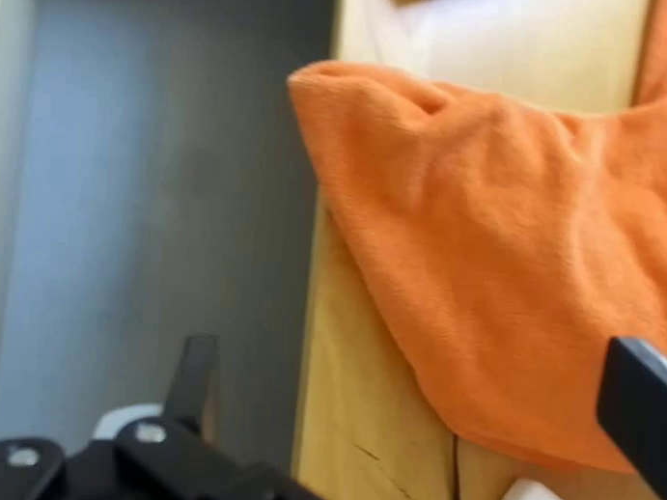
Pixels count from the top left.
Query: How far is point (362, 27) from where the picture was taken (centimetres)? Reply in plain English.
Result: That's 48.2 cm.
Query: From the camera, how far is point (332, 478) (centimetres)? Reply in plain English.
Result: The camera is 45.6 cm from point (332, 478).
Query: Which one's nearer, point (292, 141) or point (516, 154)? Reply in plain English.
Result: Point (516, 154) is closer.
Query: Estimate the real-world distance between point (256, 326) and point (529, 15). Measure in centimetres. Reply in plain English.
Result: 36.2 cm or so.
Query: distance camera point (256, 326)
Measure in centimetres. Reply in plain English.
Result: That's 69.0 cm.
Query: Need the closer of point (529, 15) and point (63, 124) to the camera. Reply in plain English.
Result: Pretty sure it's point (529, 15).
